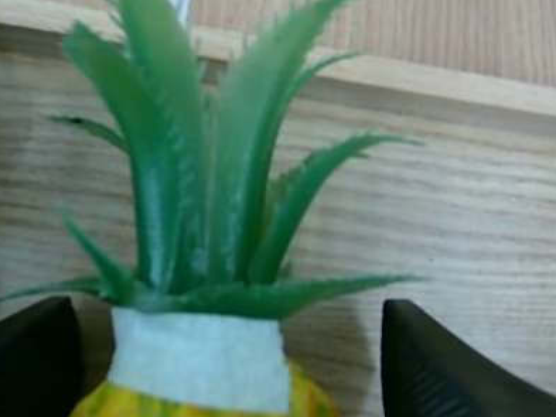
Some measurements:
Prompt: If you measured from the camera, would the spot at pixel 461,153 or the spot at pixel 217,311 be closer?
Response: spot at pixel 217,311

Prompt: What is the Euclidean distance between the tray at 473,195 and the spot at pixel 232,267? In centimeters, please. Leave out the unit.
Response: 8.3

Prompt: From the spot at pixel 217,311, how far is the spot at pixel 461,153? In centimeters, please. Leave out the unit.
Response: 9.1

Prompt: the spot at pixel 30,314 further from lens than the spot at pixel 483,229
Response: No

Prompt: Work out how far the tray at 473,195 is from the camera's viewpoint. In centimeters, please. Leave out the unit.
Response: 14.7

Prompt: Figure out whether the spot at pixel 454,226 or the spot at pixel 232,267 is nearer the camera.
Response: spot at pixel 232,267

